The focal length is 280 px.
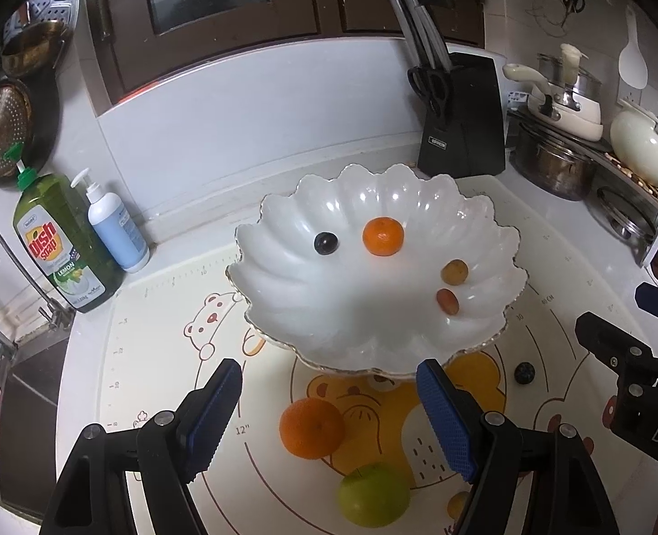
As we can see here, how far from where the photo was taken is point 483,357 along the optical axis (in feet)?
0.719

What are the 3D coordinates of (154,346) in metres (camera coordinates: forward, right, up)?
(0.269, -0.203, -0.088)

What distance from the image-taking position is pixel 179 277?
1.139ft

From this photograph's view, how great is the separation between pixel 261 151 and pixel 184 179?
0.429 ft

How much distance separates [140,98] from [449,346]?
19.08 inches

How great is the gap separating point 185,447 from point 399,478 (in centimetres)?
14.0

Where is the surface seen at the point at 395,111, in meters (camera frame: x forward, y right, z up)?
(0.434, 0.118, 0.282)

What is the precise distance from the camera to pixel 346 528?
13.4 centimetres

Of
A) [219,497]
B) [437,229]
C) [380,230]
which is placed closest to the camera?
[219,497]

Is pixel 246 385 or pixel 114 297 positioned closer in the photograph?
pixel 246 385

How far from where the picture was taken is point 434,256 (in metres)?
0.302

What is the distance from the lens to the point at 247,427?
0.658 feet

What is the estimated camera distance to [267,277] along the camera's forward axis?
0.922 feet

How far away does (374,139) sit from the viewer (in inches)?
18.12

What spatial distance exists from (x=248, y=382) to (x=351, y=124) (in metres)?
0.415

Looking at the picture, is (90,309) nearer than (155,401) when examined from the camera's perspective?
No

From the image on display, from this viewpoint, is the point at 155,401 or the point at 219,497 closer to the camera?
the point at 219,497

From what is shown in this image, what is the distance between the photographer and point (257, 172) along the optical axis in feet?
1.400

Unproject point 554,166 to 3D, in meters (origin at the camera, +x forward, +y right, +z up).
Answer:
(0.371, 0.422, 0.201)

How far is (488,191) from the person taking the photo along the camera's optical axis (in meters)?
0.414

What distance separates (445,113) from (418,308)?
31.2 centimetres

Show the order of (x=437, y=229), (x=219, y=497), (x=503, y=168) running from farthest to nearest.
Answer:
(x=503, y=168), (x=437, y=229), (x=219, y=497)

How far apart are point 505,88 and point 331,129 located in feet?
1.200
